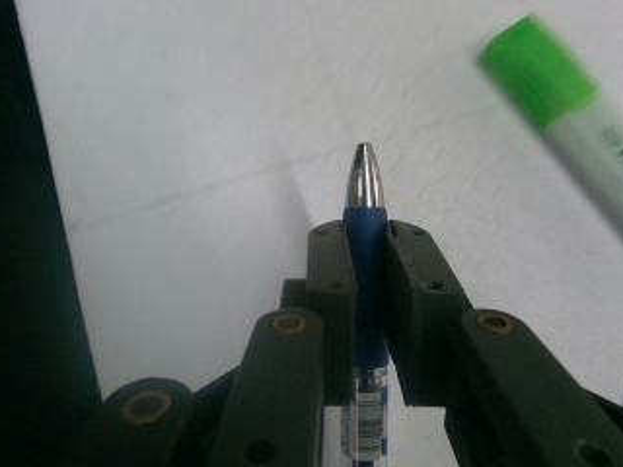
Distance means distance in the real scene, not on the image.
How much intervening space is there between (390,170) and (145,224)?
92 millimetres

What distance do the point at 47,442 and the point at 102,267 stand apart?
0.213 feet

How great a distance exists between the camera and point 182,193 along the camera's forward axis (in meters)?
0.16

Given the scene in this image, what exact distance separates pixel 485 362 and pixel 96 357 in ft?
0.43

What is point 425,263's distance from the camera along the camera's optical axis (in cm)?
8.5

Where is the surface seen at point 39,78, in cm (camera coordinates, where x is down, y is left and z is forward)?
(-6.0, 10.4, 16.6)

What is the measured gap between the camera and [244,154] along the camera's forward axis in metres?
0.16

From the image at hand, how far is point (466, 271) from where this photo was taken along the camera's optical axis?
15.2 centimetres

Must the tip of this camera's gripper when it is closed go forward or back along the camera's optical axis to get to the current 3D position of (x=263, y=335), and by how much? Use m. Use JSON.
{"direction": "back", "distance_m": 0.044}

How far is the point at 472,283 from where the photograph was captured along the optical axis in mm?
151

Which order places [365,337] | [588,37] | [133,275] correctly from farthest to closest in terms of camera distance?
[588,37] > [133,275] > [365,337]

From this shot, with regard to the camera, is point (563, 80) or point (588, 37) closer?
point (563, 80)

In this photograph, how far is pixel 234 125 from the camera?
0.534ft

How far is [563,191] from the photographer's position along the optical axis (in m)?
0.16

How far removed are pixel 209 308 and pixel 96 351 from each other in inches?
1.58

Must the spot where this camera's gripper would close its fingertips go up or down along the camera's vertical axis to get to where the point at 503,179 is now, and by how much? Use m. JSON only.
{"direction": "up", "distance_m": 0.027}

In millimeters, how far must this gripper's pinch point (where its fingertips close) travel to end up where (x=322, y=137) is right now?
67

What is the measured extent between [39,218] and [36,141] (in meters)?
0.03

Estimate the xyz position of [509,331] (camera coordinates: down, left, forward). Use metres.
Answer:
(0.016, -0.032, 0.068)

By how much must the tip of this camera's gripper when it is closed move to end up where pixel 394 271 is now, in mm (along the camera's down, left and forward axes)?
(2, -5, -21)

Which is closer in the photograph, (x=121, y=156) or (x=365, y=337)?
(x=365, y=337)

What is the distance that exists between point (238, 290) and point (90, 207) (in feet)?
0.20

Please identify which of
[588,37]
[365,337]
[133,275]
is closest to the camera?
[365,337]

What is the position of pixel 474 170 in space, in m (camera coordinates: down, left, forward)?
(-0.024, -0.063, 0.160)

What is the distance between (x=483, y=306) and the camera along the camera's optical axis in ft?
0.49

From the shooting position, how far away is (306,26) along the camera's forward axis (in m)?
0.17
